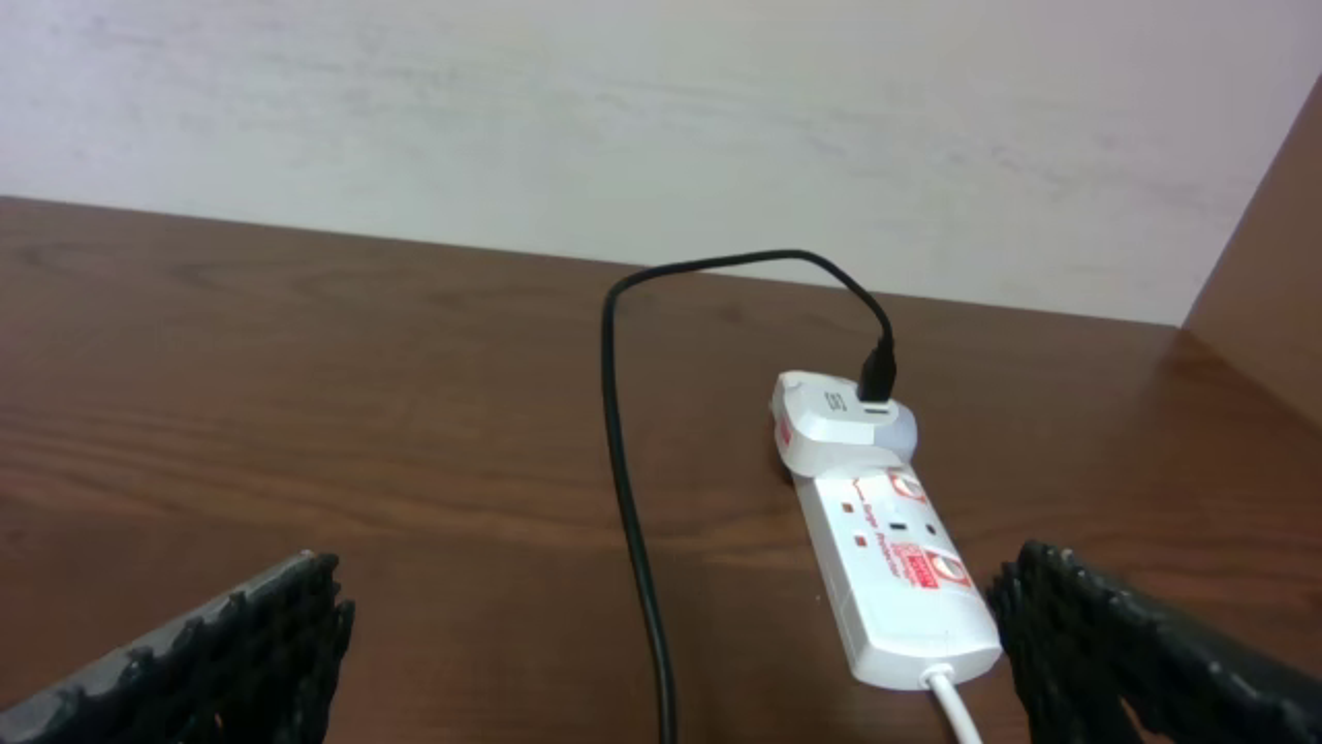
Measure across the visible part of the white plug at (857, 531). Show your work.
Actual size ≈ 6.2 cm
Edge pixels: (815, 546), (932, 507)
Size in the image = √((932 − 815)² + (546 − 507)²) = 123 px
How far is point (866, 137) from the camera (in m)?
0.57
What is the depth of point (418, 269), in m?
0.55
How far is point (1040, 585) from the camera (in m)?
0.08
